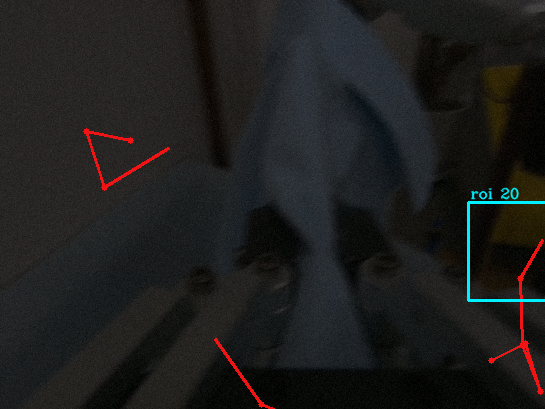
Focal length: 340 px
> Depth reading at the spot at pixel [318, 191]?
16 cm.
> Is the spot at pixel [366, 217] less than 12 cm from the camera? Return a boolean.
False
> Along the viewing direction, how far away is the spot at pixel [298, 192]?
16 cm.
